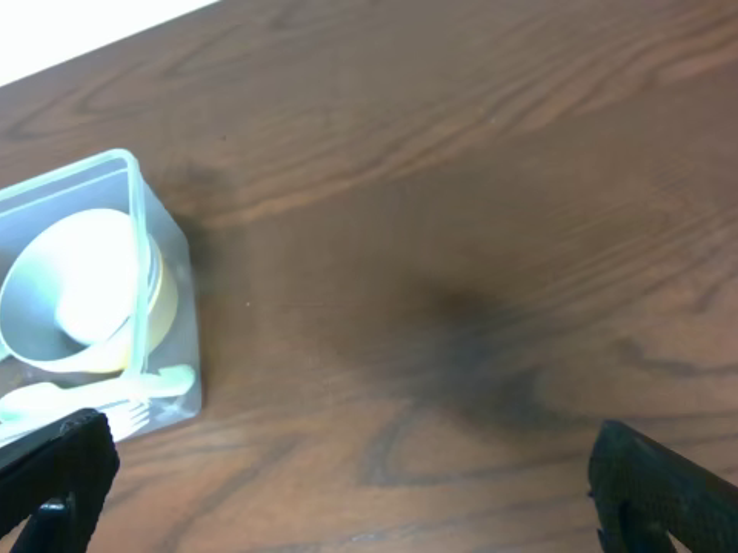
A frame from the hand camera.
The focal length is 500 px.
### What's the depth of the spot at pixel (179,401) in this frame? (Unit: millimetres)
329

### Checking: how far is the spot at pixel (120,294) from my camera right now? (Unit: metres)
0.378

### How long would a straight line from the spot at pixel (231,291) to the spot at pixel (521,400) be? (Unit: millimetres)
224

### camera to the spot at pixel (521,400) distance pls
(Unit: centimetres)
30.8

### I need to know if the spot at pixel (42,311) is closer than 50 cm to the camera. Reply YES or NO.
YES

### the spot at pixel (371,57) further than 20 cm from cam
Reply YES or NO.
YES

